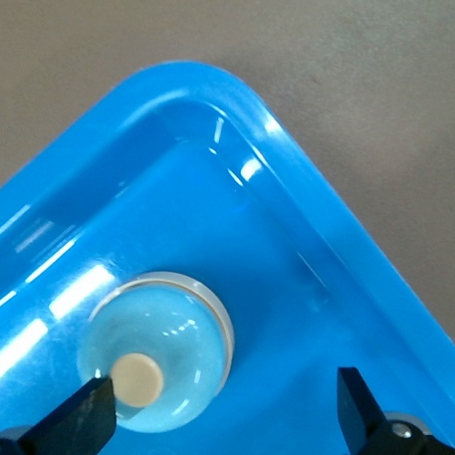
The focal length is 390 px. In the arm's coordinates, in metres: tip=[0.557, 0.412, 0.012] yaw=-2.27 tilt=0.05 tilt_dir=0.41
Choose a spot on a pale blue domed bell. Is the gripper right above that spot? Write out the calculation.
Pale blue domed bell: pixel (158, 349)
Going straight down, the gripper lands at: (223, 375)
Error right in the picture ≈ -0.022 m
Error up in the picture ≈ 0.019 m
Picture right, in the arm's axes = (cos(yaw), sin(yaw)) = (cos(-2.27), sin(-2.27)) = (-0.644, -0.765)
Picture up, in the arm's axes = (-sin(yaw), cos(yaw)) = (0.765, -0.644)
Move = error right × picture right + error up × picture up = -0.022 × (-0.644, -0.765) + 0.019 × (0.765, -0.644) = (0.029, 0.005) m
New position = tip + move = (0.557, 0.412) + (0.029, 0.005) = (0.586, 0.417) m
Length of the move = √(0.029² + 0.005²) = 0.029 m
Lined up (within 0.02 m)? 0.029 ≥ 0.02, so no
